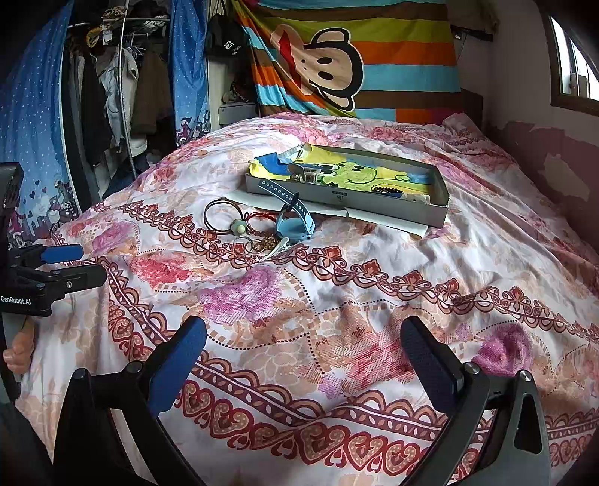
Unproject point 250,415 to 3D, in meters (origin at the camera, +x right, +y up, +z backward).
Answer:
(-0.032, -0.104, -0.117)

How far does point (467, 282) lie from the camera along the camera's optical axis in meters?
0.22

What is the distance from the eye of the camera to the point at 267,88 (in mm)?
1128

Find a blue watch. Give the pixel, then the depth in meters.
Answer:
(294, 224), 0.335 meters

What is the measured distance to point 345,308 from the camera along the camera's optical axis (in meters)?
0.20

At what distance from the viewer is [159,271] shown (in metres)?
0.24

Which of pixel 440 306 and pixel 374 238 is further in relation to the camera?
pixel 374 238

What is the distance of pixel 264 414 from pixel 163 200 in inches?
15.38

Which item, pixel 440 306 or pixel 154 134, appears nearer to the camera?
pixel 440 306

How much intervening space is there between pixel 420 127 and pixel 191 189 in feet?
4.64

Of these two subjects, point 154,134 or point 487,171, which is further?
point 154,134

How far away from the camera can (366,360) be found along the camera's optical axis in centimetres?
16.9

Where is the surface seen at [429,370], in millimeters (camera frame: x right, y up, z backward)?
(49, -45, -70)

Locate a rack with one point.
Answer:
(119, 82)

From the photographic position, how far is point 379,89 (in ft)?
4.11

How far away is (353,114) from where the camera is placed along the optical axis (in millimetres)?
1384

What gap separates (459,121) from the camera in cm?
103.9

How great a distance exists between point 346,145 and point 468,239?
2.058 ft

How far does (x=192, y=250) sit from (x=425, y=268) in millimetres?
304
